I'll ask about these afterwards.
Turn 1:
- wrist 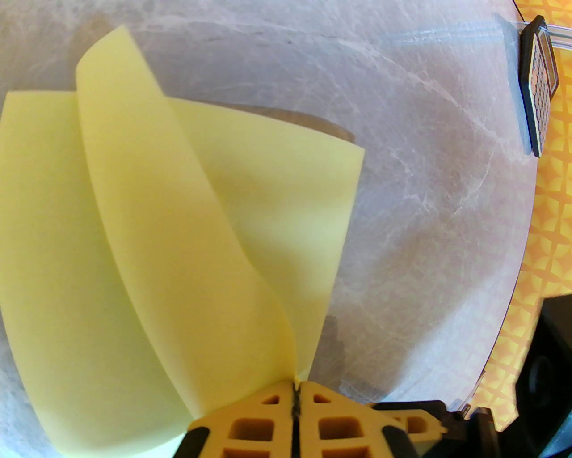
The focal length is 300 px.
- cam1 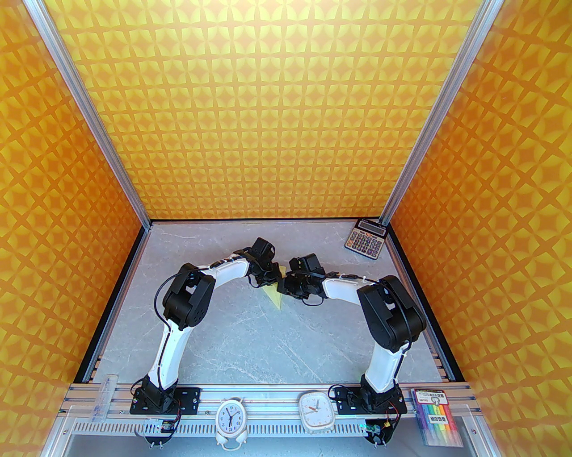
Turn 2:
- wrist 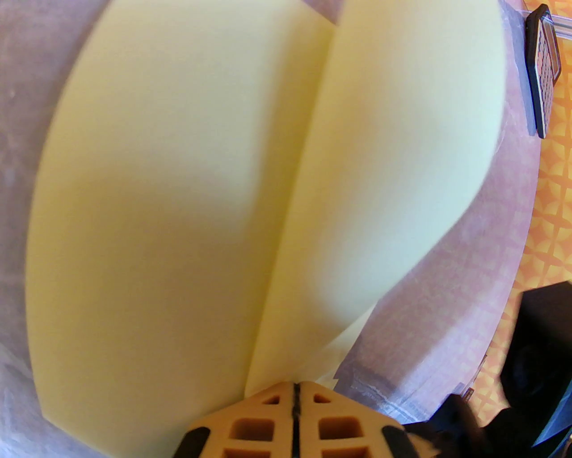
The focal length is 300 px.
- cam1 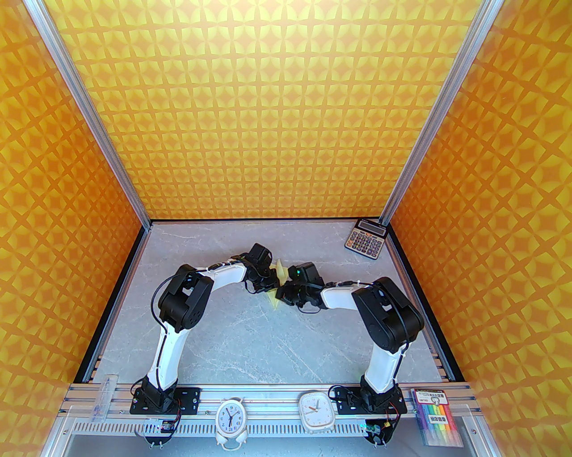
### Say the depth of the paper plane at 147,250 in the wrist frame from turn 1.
6.2cm

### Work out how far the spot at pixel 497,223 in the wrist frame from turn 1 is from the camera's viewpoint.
21.6cm

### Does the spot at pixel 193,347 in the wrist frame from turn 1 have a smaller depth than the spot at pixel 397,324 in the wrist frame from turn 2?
Yes

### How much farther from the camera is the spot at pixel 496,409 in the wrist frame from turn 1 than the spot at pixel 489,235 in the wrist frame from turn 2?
29.1cm

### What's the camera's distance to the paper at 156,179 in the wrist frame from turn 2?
4.9cm

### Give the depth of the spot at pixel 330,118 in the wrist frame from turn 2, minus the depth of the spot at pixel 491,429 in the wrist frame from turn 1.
-2.9cm

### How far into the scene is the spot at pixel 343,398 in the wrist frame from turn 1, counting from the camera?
7.6cm

